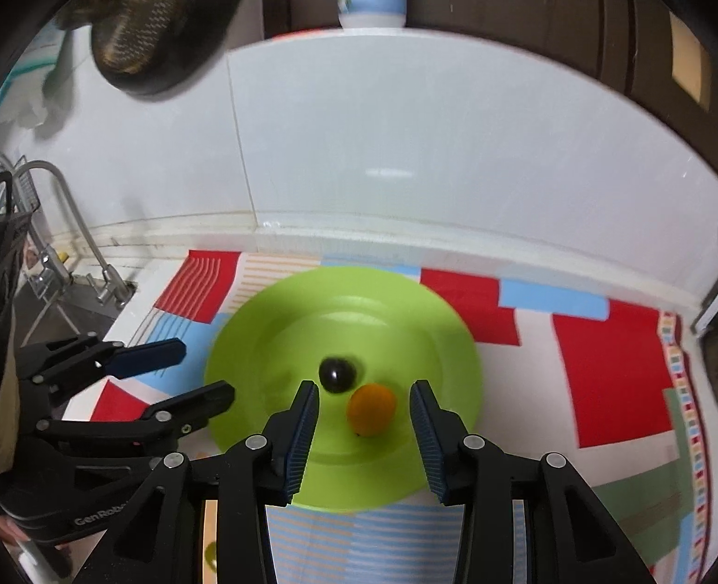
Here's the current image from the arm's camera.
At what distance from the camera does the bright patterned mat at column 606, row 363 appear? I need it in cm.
20.9

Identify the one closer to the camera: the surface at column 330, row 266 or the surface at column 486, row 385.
surface at column 486, row 385

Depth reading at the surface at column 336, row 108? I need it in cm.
20.8

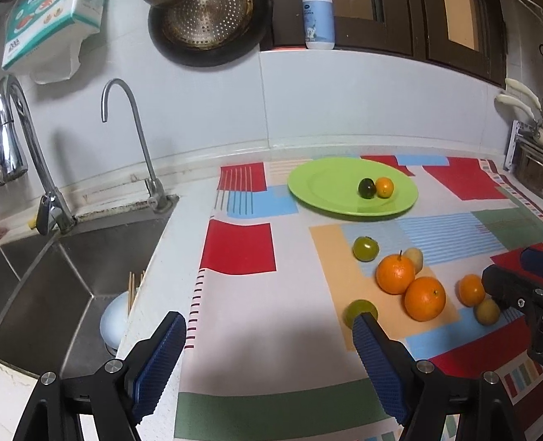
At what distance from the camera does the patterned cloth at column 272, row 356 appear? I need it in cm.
18.4

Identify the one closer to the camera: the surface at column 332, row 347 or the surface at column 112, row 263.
surface at column 332, row 347

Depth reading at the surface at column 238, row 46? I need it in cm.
37.0

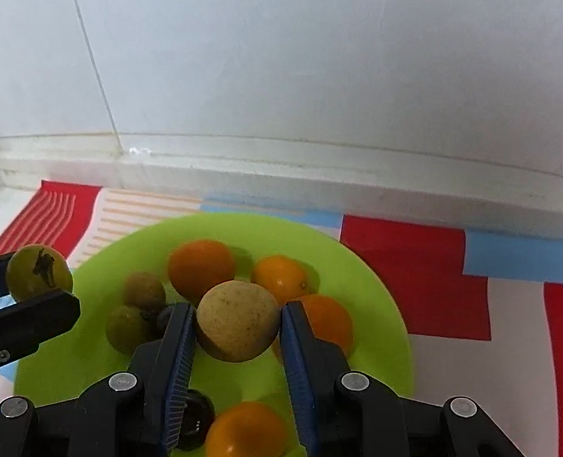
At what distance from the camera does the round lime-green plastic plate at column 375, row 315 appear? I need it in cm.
18.8

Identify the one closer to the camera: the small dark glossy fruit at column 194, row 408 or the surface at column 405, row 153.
small dark glossy fruit at column 194, row 408

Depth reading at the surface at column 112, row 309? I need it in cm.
20.8

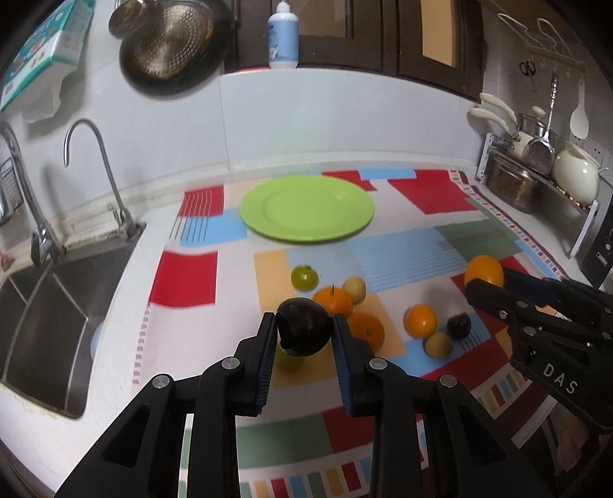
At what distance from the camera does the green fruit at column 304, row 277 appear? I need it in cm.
24.3

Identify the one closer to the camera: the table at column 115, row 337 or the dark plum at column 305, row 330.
dark plum

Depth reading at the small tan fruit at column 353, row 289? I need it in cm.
22.7

